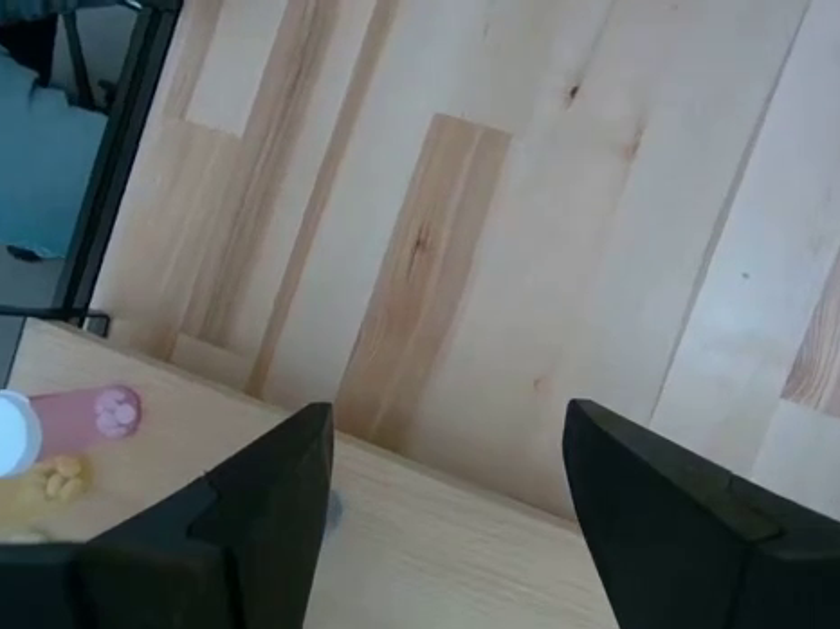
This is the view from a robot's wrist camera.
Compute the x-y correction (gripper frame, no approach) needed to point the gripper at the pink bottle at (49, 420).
left by 133 millimetres, down by 46 millimetres

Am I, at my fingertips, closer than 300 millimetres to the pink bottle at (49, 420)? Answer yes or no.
yes

